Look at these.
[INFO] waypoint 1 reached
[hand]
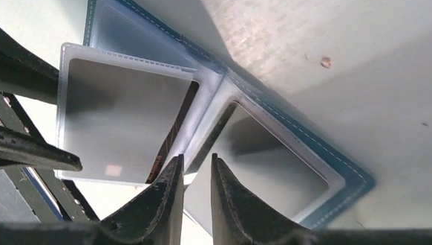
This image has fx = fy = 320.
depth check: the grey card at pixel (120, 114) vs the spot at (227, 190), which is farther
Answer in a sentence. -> The grey card at pixel (120, 114) lies farther out.
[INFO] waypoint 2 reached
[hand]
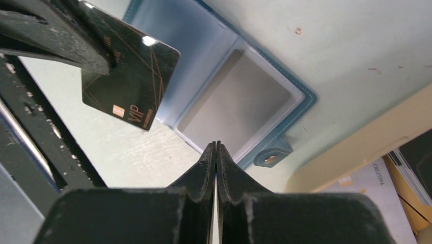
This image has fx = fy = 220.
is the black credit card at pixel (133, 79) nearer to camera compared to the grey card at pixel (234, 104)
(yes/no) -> yes
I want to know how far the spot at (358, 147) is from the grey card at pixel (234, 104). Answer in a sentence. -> My estimate is 8.9 cm.
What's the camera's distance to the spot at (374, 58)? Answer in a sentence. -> The spot at (374, 58) sits about 14.6 cm away.
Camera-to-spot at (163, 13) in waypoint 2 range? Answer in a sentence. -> The depth is 15.8 cm.
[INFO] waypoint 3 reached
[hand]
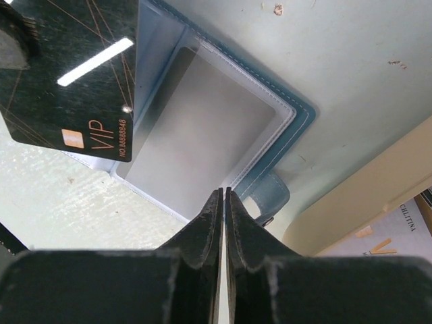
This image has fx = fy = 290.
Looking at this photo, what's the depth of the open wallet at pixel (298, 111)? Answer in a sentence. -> The open wallet at pixel (298, 111) sits about 14.1 cm away.
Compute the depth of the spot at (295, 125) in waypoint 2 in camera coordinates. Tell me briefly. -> Somewhere near 17.5 cm.
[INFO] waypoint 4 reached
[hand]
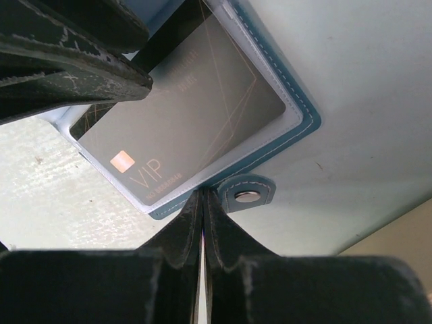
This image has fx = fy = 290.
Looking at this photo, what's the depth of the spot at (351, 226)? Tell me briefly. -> Close to 15.0 cm.
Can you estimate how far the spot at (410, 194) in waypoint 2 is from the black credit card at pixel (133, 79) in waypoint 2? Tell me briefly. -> 20.4 cm
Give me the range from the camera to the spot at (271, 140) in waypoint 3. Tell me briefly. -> About 14.5 cm from the camera.
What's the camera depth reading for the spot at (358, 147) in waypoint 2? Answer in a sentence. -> The spot at (358, 147) in waypoint 2 sits about 14.1 cm away.
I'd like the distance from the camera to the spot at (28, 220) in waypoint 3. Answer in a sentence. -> I'd say 22.3 cm.
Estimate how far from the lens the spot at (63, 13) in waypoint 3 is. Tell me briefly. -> Approximately 9.2 cm.
